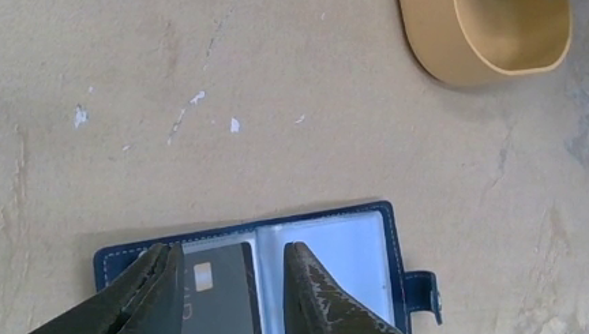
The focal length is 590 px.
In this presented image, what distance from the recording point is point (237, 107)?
27.6 cm

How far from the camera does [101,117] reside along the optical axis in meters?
0.241

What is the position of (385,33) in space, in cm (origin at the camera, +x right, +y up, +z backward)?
(5.0, 7.5, -33.2)

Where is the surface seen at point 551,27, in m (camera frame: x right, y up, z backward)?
(0.155, 0.084, -0.360)

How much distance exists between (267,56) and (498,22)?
17.2 centimetres

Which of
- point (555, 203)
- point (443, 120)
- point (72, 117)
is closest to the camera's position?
point (72, 117)

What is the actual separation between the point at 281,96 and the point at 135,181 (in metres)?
0.086

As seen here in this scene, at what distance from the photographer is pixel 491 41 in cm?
37.5

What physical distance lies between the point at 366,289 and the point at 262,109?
10.3 centimetres

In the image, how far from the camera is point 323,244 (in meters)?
0.284

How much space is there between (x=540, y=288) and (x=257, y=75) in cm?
23.4

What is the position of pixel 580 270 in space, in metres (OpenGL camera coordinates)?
(0.192, -0.070, -0.406)

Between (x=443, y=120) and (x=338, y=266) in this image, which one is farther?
(x=443, y=120)

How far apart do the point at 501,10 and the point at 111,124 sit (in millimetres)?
261

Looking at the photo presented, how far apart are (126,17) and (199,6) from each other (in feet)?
0.120

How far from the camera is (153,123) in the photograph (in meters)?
0.253

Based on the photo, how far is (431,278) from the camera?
306mm

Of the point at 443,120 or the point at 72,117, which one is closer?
the point at 72,117

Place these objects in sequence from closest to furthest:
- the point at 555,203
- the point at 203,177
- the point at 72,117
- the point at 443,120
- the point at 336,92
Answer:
the point at 72,117, the point at 203,177, the point at 336,92, the point at 443,120, the point at 555,203

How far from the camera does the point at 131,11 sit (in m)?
0.253

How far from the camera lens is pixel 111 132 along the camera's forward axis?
242 millimetres

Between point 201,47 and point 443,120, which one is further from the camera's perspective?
point 443,120

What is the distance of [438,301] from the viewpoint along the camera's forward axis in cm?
30.4
